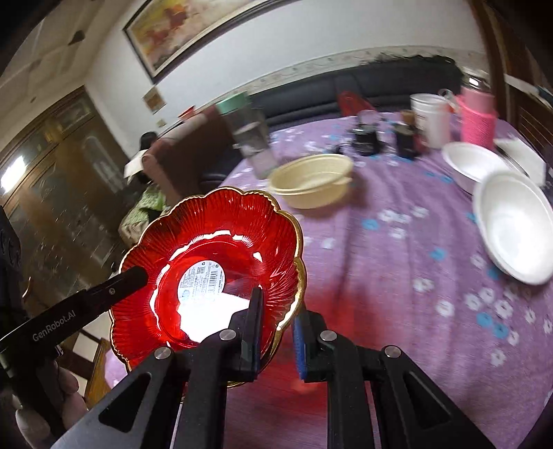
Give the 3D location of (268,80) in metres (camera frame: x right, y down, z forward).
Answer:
(-0.040, -1.333, 1.432)

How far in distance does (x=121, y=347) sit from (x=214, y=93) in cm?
219.3

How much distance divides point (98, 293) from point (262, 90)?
193.3 cm

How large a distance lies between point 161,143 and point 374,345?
1489mm

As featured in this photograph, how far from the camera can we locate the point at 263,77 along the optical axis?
1423mm

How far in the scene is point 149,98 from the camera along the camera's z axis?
1818 mm

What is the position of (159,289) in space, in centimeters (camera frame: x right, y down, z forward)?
(-10.1, 4.6, 16.7)

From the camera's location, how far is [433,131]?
29.8cm

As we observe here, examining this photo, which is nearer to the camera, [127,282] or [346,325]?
[127,282]

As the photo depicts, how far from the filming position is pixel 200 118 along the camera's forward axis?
1.40 m

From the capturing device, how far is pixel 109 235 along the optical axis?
8.054ft

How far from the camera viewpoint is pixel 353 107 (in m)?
0.79

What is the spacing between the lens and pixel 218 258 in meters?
0.17

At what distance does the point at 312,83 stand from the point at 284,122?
38.1 cm

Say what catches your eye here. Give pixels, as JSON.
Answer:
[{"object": "cream bowl", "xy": [311, 180]}]

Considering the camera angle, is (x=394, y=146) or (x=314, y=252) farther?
(x=394, y=146)

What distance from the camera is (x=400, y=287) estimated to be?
200mm

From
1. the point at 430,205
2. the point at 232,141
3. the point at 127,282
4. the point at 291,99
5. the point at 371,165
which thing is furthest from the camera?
the point at 232,141
